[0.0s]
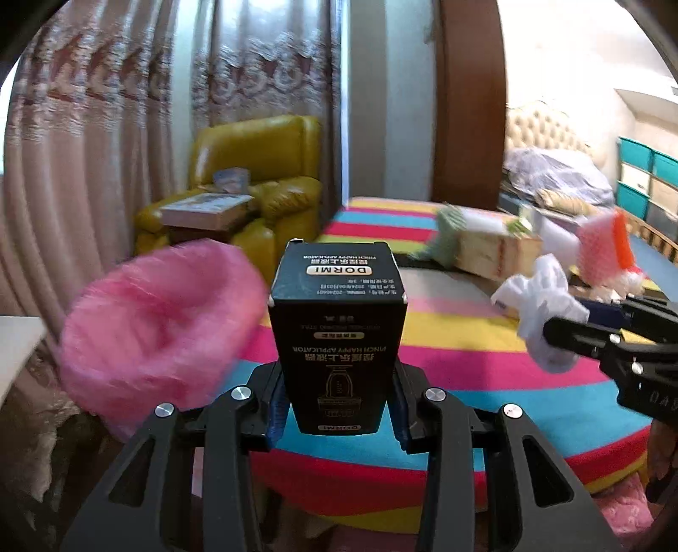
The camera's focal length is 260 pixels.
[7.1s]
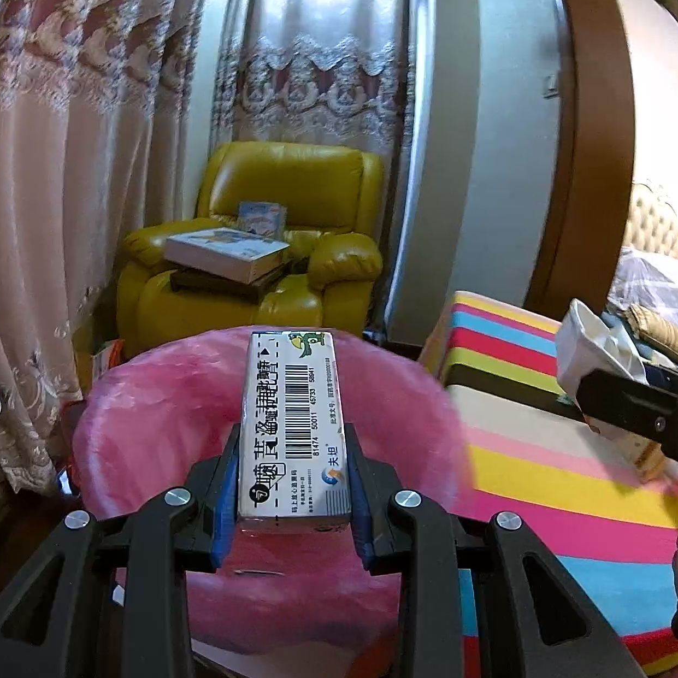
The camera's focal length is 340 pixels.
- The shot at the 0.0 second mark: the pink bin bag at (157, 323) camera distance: 0.312 m
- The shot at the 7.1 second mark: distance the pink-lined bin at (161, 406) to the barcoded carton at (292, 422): 0.176 m
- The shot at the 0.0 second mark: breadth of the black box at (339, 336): 0.037 m
